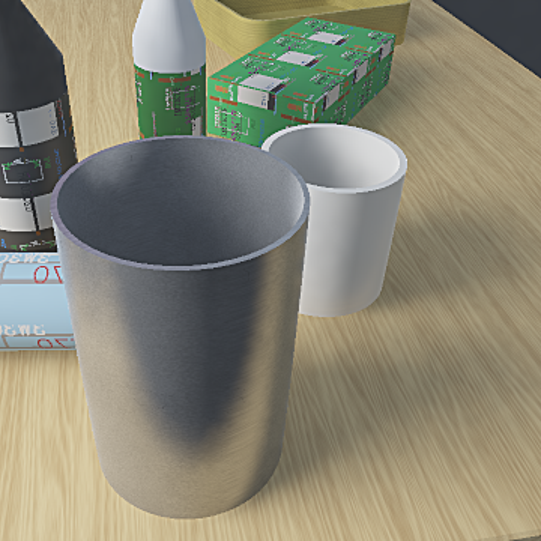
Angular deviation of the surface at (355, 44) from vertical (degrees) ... 90
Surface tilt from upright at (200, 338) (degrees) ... 0
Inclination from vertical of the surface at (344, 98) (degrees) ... 0
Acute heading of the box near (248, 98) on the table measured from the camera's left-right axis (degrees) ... 63
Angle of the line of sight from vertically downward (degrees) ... 53
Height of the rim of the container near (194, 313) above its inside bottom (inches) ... 6
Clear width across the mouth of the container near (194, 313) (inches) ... 4
